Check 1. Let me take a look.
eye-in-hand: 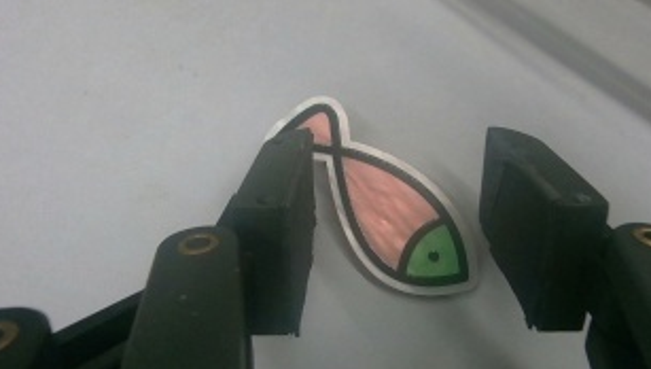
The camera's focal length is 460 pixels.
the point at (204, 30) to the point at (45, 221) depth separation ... 22 millimeters.
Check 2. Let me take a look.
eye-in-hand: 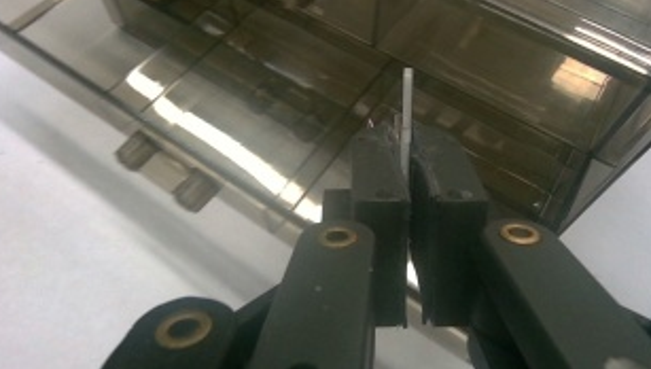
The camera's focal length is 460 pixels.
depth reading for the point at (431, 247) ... 78 millimeters.
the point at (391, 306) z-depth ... 82 millimeters.
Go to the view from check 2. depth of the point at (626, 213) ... 193 millimeters.
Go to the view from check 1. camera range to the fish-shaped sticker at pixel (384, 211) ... 109 millimeters.
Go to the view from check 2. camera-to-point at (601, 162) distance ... 120 millimeters.
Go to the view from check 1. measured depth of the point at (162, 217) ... 113 millimeters.
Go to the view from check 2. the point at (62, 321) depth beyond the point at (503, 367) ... 107 millimeters.
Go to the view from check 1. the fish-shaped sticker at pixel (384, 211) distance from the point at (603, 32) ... 90 millimeters.
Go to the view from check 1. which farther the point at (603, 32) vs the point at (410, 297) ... The point at (603, 32).
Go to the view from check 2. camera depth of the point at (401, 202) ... 79 millimeters.
